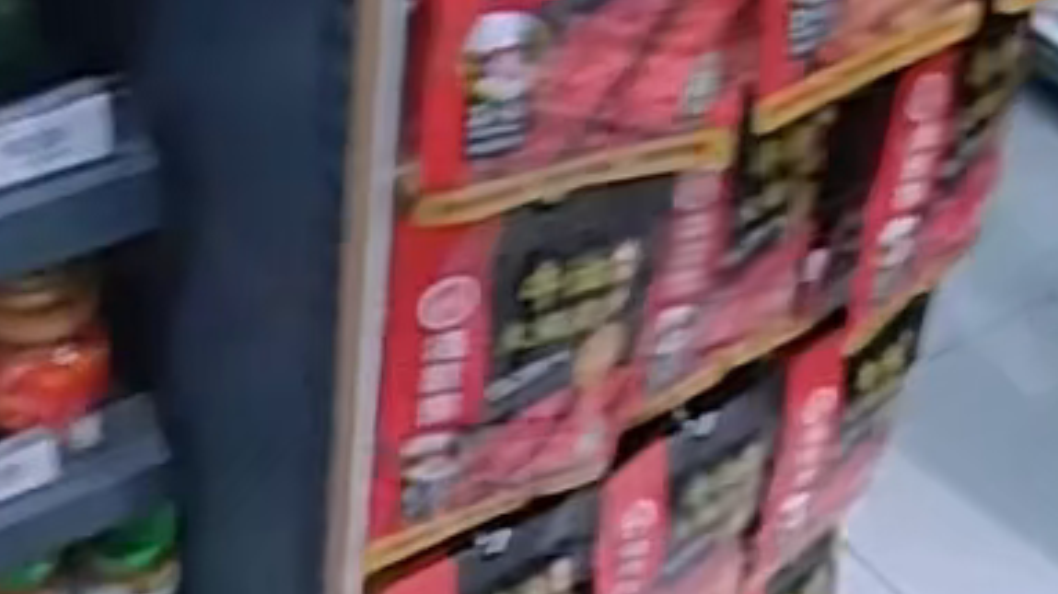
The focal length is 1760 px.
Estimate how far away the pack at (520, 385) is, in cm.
86.4
